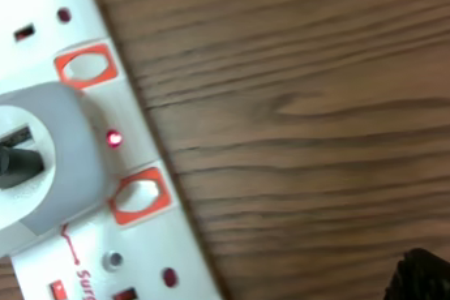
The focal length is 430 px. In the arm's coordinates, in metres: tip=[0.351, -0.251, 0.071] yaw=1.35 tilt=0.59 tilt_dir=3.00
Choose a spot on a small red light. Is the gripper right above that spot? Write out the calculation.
Small red light: at (114, 136)
Spot straight below the gripper: (206, 230)
Gap right in the picture ≈ -0.035 m
Gap up in the picture ≈ 0.036 m
Picture right, in the arm's axes = (cos(yaw), sin(yaw)) = (cos(1.35), sin(1.35)) = (0.219, 0.976)
Picture up, in the arm's axes = (-sin(yaw), cos(yaw)) = (-0.976, 0.219)
Move = gap right × picture right + gap up × picture up = -0.035 × (0.219, 0.976) + 0.036 × (-0.976, 0.219) = (-0.043, -0.026) m
Goal = tip + move = (0.351, -0.251) + (-0.043, -0.026) = (0.308, -0.277) m
Length of the move = √((-0.043)² + (-0.026)²) = 0.050 m
Lined up (within 0.02 m)? 0.050 ≥ 0.02, so no
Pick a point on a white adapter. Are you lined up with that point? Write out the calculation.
White adapter: at (33, 118)
Spot straight below the gripper: (206, 230)
Gap right in the picture ≈ -0.051 m
Gap up in the picture ≈ 0.038 m
Picture right, in the arm's axes = (cos(yaw), sin(yaw)) = (cos(1.35), sin(1.35)) = (0.219, 0.976)
Picture up, in the arm's axes = (-sin(yaw), cos(yaw)) = (-0.976, 0.219)
Move = gap right × picture right + gap up × picture up = -0.051 × (0.219, 0.976) + 0.038 × (-0.976, 0.219) = (-0.048, -0.041) m
Goal = tip + move = (0.351, -0.251) + (-0.048, -0.041) = (0.303, -0.292) m
Length of the move = √((-0.048)² + (-0.041)²) = 0.063 m
Lined up (within 0.02 m)? 0.063 ≥ 0.02, so no
